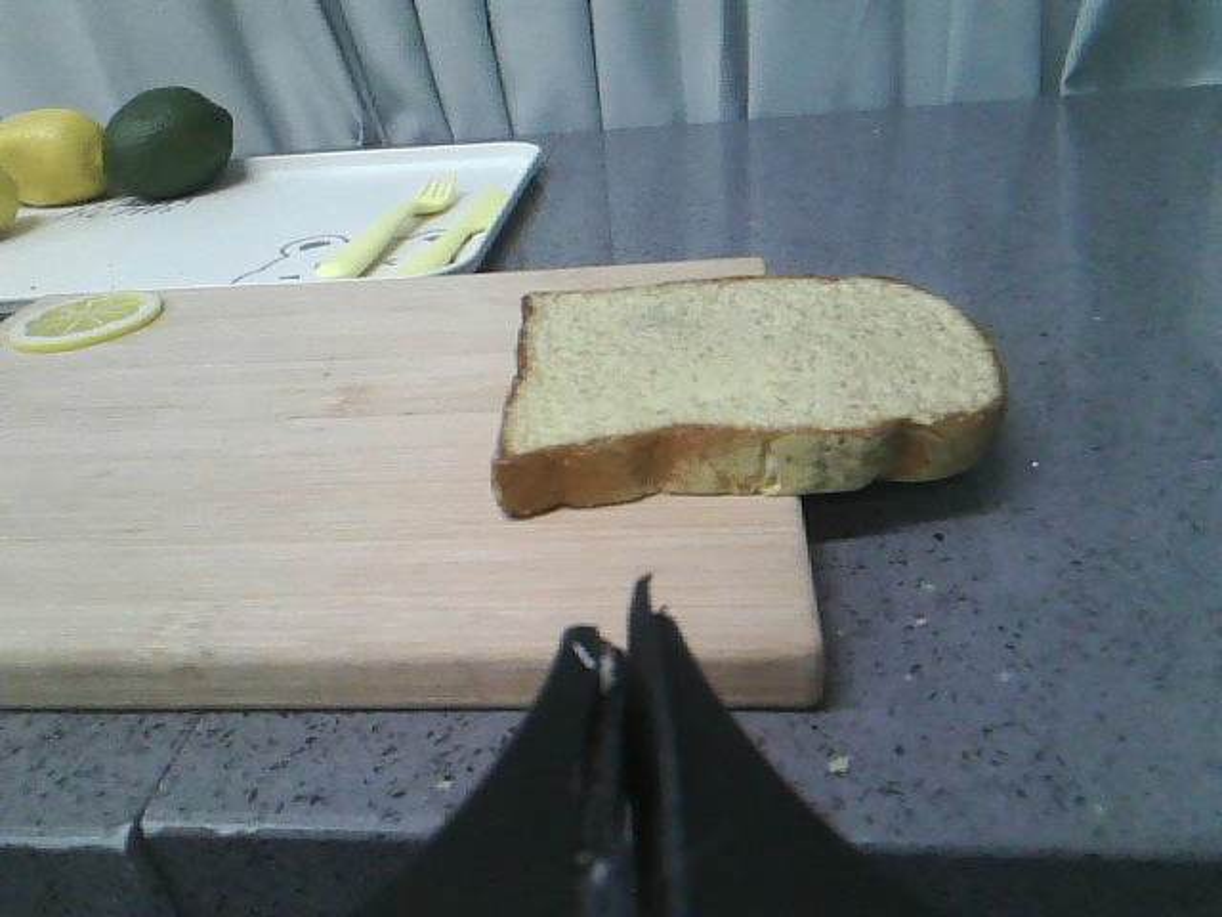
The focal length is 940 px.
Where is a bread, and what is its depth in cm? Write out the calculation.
Location: (745, 392)
Opposite edges: (504, 407), (999, 367)
Apparent size = sqrt((999 - 504)^2 + (407 - 367)^2) = 497 px
Real size ≈ 14.1 cm
Depth = focal length * real size / apparent size = 940 * 14.1 / 497 = 26.7 cm
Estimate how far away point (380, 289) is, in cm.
40.6
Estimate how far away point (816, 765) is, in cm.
18.9
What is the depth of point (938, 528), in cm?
25.5
